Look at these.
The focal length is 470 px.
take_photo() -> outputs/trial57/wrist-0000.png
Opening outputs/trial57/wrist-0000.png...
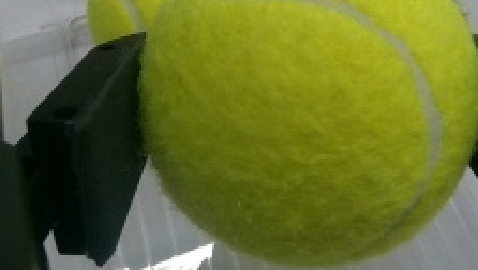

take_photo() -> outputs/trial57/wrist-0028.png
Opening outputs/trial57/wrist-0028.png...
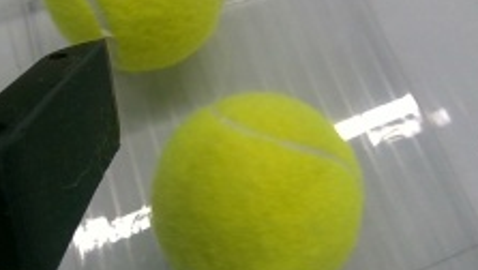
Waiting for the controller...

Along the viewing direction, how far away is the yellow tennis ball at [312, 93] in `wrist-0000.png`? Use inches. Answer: 3.0
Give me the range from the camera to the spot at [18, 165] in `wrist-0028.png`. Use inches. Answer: 2.8
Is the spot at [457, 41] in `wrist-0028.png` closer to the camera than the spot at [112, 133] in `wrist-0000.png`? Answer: no
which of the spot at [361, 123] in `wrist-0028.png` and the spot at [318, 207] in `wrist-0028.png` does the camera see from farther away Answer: spot at [361, 123] in `wrist-0028.png`
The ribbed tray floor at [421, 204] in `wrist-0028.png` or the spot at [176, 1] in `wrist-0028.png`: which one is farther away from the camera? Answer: ribbed tray floor at [421, 204] in `wrist-0028.png`
